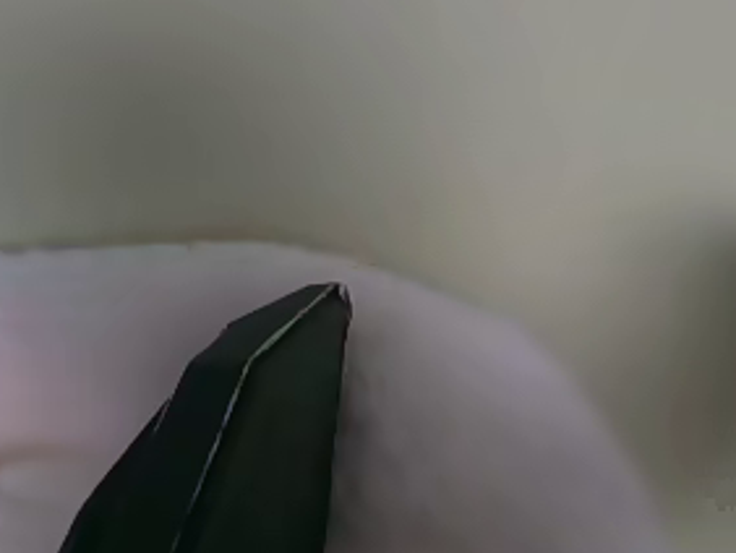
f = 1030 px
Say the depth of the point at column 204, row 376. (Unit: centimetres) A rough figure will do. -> The camera is 10 cm from the point at column 204, row 376.
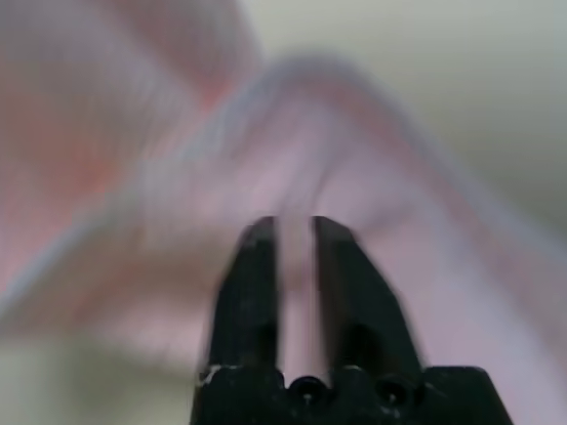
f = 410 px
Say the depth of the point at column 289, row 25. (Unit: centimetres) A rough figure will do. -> The camera is 22 cm from the point at column 289, row 25.
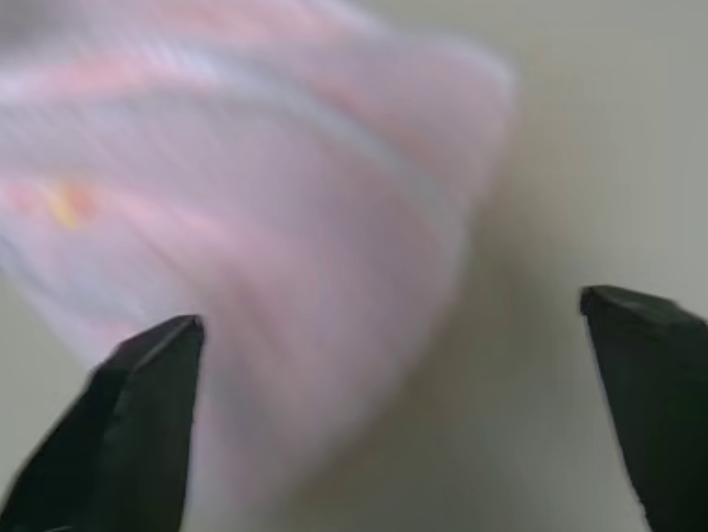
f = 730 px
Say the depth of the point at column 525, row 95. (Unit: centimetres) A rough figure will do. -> The camera is 23 cm from the point at column 525, row 95.
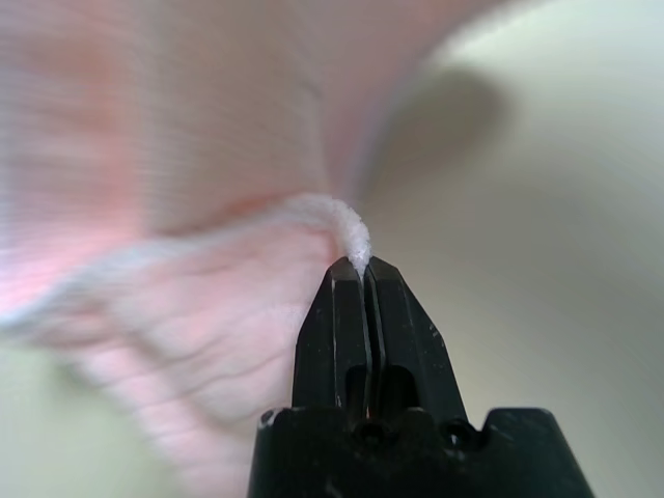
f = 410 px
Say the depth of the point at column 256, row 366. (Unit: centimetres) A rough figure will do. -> The camera is 16 cm from the point at column 256, row 366.
